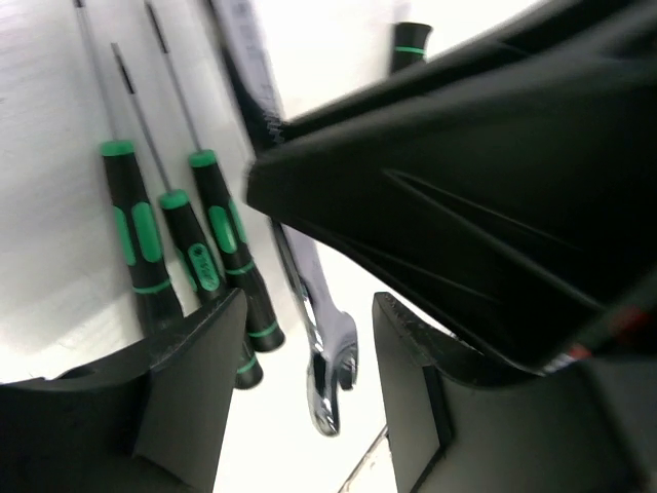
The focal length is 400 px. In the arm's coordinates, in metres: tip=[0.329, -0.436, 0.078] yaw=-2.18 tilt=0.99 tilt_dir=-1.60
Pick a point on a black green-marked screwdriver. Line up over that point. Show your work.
Black green-marked screwdriver: at (268, 338)
Spot straight below the gripper: (309, 298)
Gap right in the picture ≈ 0.008 m, ignoring height (the point only appears left of the landing spot because of the viewpoint)
Gap up in the picture ≈ -0.036 m
Picture right, in the arm's axes = (cos(yaw), sin(yaw)) = (cos(-2.18), sin(-2.18)) = (-0.572, -0.820)
Picture up, in the arm's axes = (-sin(yaw), cos(yaw)) = (0.820, -0.572)
Move = gap right * picture right + gap up * picture up = 0.008 * (-0.572, -0.820) + (-0.036) * (0.820, -0.572) = (-0.034, 0.014) m
Goal = tip + move = (0.329, -0.436) + (-0.034, 0.014) = (0.295, -0.422) m
Distance to move = sqrt((-0.034)^2 + 0.014^2) = 0.037 m
Lined up to begin with (within 0.02 m)? 0.037 >= 0.02, so no
